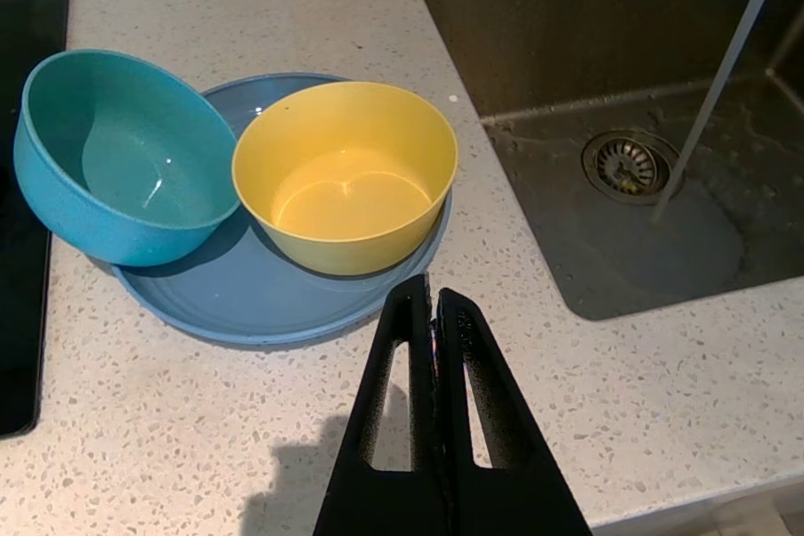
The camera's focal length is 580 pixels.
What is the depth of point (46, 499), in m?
0.274
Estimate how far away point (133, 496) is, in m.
0.274
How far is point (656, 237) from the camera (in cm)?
55.3
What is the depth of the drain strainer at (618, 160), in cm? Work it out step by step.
Physical size ~ 8.9 cm
Opposite edges: (586, 146), (666, 181)
Apparent size = sqrt((666 - 586)**2 + (181 - 146)**2) = 87 px
Distance = focal length * physical size / apparent size = 580 * 8.9 / 87 = 59.3 cm
